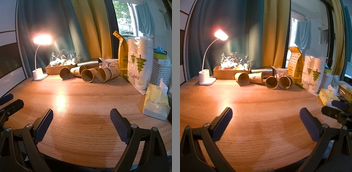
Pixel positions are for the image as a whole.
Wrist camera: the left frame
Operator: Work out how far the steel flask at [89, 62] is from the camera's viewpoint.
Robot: It's roughly 54.7cm from the lens.
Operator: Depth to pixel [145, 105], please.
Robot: I'd say 18.2cm.
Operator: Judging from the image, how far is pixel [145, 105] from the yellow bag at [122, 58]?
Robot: Looks like 29.9cm.
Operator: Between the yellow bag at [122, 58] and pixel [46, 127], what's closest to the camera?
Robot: Pixel [46, 127] is the nearer one.
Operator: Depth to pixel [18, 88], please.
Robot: Roughly 45.4cm from the viewpoint.
